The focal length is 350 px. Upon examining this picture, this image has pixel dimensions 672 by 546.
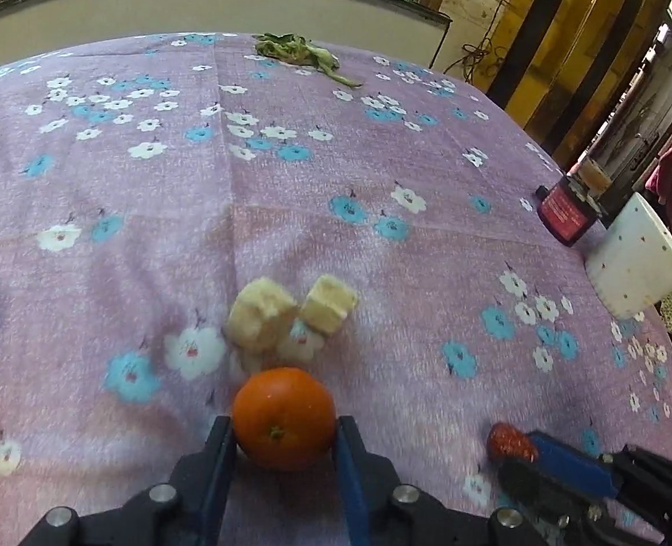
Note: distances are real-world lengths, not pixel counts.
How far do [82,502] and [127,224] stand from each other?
13.9cm

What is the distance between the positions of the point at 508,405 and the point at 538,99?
1.321 m

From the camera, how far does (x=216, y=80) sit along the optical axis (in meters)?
0.307

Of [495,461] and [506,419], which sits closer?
[495,461]

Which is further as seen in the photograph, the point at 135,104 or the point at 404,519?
the point at 135,104

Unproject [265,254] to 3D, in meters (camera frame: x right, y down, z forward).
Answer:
(-0.035, -0.010, 0.176)

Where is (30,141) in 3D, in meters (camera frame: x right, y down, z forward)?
(-0.235, -0.123, 0.191)

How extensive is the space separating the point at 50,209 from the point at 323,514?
0.717 ft

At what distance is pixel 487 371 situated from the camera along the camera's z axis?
0.178m

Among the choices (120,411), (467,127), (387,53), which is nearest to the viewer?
(120,411)

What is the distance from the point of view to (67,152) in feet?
0.631

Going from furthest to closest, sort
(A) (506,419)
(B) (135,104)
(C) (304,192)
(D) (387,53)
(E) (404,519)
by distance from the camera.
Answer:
(D) (387,53) > (B) (135,104) > (C) (304,192) > (A) (506,419) > (E) (404,519)

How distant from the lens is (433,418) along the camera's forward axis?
150mm

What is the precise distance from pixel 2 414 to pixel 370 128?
1.123 feet

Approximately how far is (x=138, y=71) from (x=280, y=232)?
29.4 cm

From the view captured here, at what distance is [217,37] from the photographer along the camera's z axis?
1.312 feet

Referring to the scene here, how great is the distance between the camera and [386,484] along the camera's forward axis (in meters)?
0.078

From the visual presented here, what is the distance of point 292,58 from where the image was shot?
38.2 cm

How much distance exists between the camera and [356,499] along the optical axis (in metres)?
0.073

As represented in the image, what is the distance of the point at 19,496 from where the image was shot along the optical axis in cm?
7.1

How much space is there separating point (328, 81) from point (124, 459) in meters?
0.409

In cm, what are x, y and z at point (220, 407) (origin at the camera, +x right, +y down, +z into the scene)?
(-4.4, 5.1, 12.3)

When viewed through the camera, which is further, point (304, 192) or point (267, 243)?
point (304, 192)
